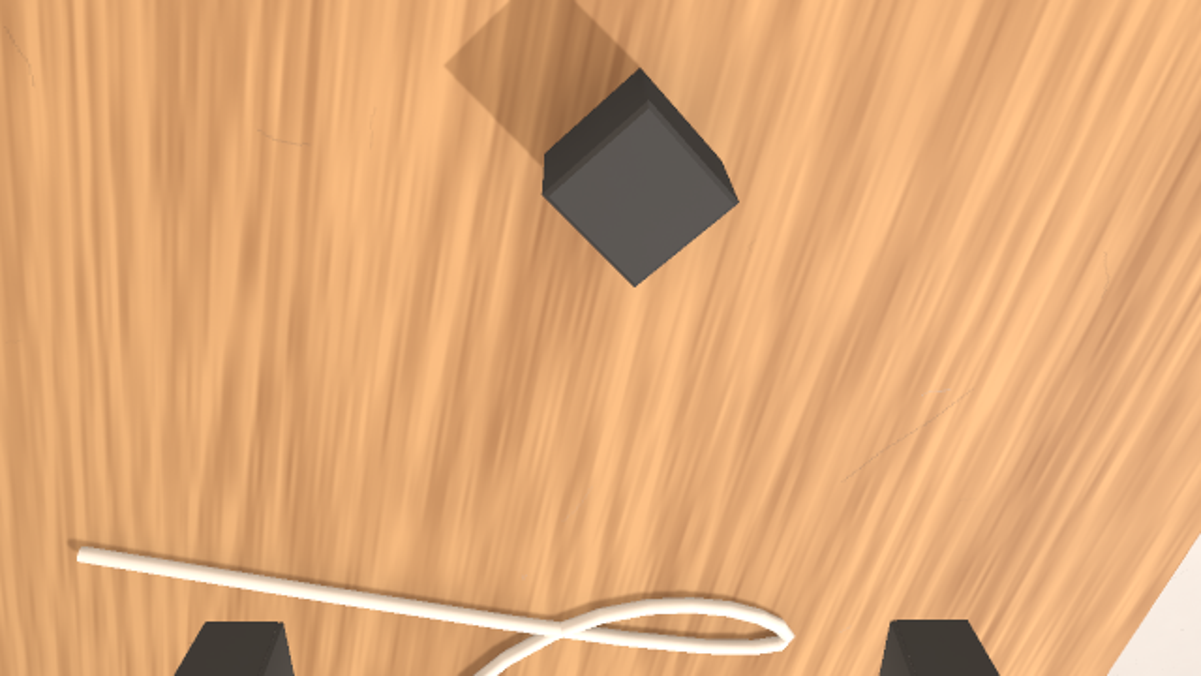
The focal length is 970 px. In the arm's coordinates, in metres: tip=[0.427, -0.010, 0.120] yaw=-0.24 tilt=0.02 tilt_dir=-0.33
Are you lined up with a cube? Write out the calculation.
Cube: pixel (637, 179)
Spot straight below the gripper: (578, 212)
Error right in the image ~ 0.017 m
Error up in the image ~ 0.010 m
Image right, in the arm's axes = (cos(yaw), sin(yaw)) = (cos(-0.24), sin(-0.24)) = (0.971, -0.238)
Image up, in the arm's axes = (-sin(yaw), cos(yaw)) = (0.238, 0.971)
Move = error right * image right + error up * image up = 0.017 * (0.971, -0.238) + 0.010 * (0.238, 0.971) = (0.019, 0.006) m
New position = tip + move = (0.427, -0.010) + (0.019, 0.006) = (0.446, -0.004) m
Length of the move = sqrt(0.019**2 + 0.006**2) = 0.01992 m
Lined up (within 0.02 m)? 0.01992 < 0.02, so yes
